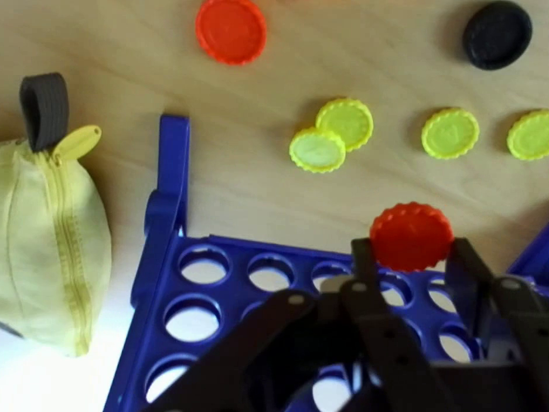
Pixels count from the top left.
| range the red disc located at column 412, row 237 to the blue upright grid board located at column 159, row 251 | 5.4 inches |
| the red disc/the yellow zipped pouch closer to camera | The red disc |
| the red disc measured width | 1.2 inches |
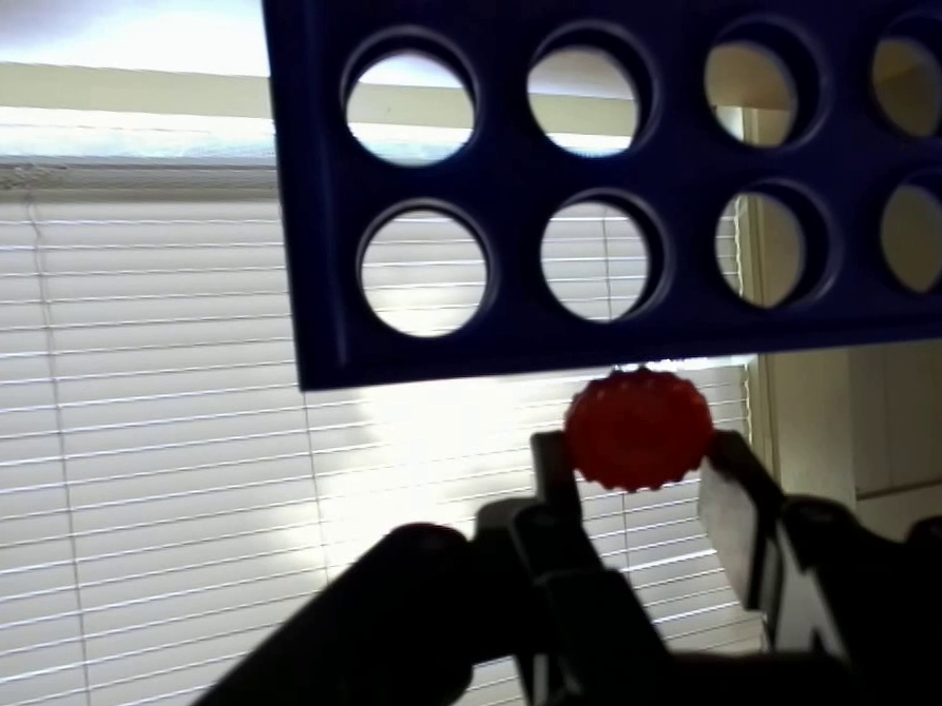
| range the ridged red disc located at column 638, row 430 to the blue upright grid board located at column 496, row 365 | 1.2 inches |
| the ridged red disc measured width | 1.2 inches |
